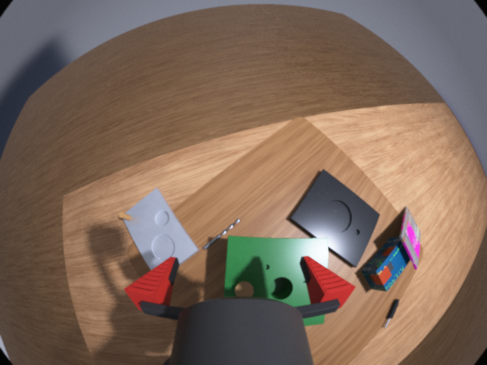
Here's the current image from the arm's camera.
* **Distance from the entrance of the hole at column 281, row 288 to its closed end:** 28 millimetres
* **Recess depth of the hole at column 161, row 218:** 8 millimetres
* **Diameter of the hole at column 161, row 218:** 23 millimetres
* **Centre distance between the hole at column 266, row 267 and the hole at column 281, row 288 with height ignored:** 29 millimetres
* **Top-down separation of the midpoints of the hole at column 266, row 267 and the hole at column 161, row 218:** 150 millimetres
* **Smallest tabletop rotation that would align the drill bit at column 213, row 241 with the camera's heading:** 48 degrees
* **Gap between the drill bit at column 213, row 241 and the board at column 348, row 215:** 68 millimetres
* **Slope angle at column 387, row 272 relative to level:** 0 degrees
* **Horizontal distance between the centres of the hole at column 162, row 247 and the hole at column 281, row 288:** 154 millimetres
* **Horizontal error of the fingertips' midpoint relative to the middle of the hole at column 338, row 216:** 151 millimetres
